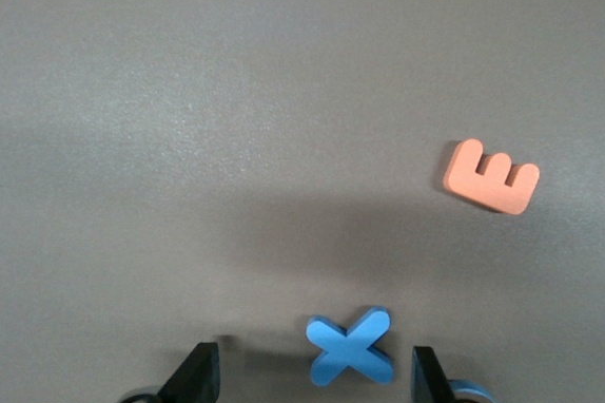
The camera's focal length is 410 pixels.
**Question:** gap between jaw tips and the blue X-shaped letter?
**Answer:** 2.0 cm.

